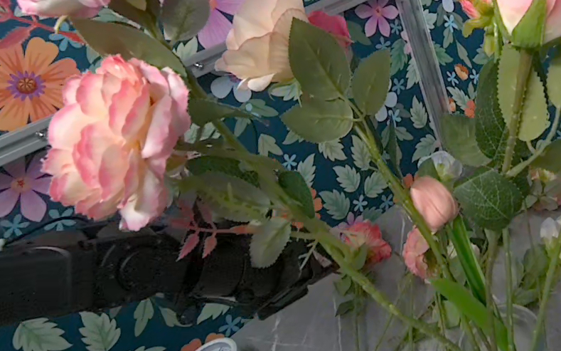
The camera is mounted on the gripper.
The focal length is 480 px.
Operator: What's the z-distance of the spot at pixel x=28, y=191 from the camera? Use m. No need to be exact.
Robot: Approx. 0.78 meters
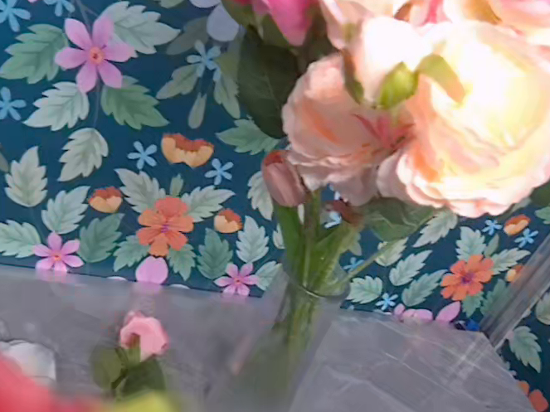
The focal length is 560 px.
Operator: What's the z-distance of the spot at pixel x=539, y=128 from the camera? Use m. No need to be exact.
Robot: Approx. 0.22 meters
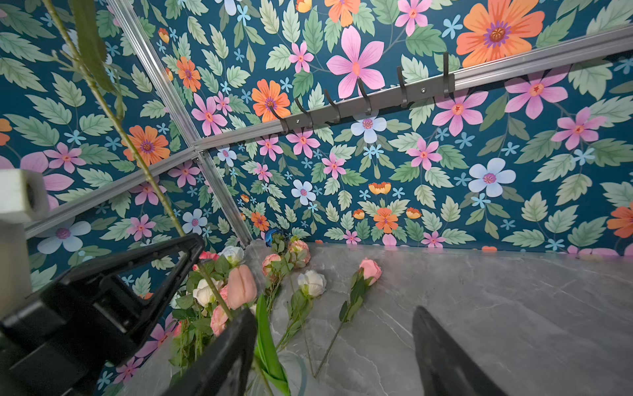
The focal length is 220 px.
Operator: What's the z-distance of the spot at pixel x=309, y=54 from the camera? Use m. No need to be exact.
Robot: Approx. 0.49 meters
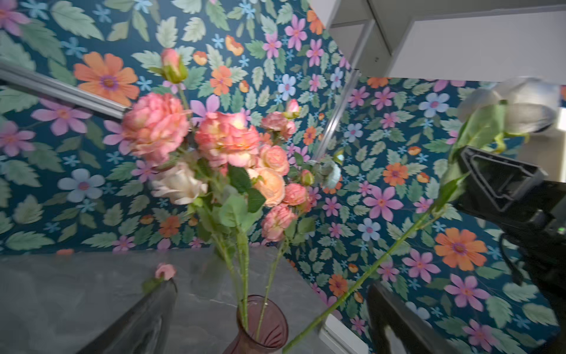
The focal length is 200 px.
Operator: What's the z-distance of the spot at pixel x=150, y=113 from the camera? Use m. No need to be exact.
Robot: Approx. 0.20 meters
